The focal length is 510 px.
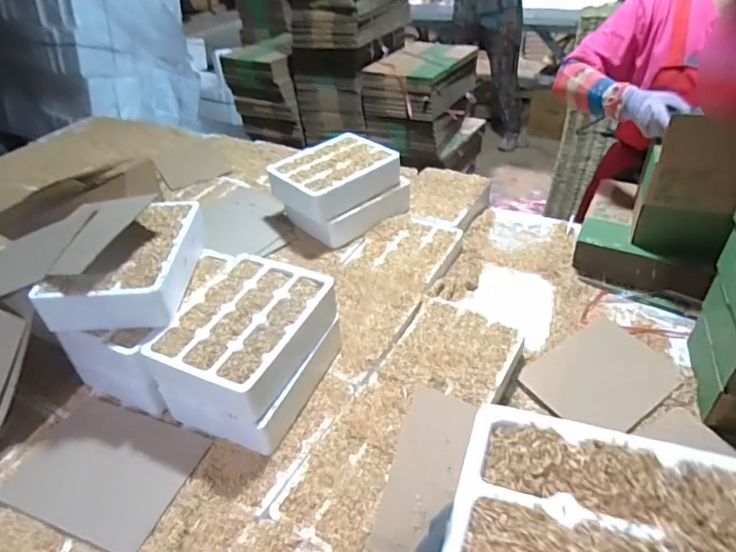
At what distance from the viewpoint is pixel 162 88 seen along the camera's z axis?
2197 mm

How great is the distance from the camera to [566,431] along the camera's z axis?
1.148ft

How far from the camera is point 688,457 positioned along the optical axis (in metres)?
0.33

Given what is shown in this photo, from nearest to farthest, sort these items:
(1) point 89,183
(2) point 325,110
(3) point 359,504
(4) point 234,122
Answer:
(3) point 359,504, (1) point 89,183, (2) point 325,110, (4) point 234,122

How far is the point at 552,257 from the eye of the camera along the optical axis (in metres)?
1.13

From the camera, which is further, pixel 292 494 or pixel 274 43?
pixel 274 43

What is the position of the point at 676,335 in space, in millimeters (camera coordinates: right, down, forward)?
(566, 109, 941)

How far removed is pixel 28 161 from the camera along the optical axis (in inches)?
62.25

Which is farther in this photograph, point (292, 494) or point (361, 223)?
point (361, 223)

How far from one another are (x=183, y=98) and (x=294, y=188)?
153.1cm

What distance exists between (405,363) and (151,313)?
39.4cm

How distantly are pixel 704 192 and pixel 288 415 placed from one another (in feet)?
2.61

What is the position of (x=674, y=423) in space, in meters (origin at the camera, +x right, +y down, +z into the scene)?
(0.474, 0.227, 0.793)

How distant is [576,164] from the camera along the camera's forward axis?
201.8 centimetres

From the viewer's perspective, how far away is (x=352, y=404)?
0.78 m

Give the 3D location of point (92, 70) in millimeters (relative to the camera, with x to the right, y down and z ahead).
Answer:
(-1098, -817, 2042)

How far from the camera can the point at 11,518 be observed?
2.197 feet

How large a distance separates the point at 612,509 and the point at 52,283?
0.72 metres

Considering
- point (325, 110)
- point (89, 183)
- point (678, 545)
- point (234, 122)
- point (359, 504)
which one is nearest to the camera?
point (678, 545)

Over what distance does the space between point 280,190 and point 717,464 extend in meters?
0.92

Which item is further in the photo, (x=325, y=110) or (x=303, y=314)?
(x=325, y=110)

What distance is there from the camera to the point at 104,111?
7.040ft

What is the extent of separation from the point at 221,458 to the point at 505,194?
87.62 inches
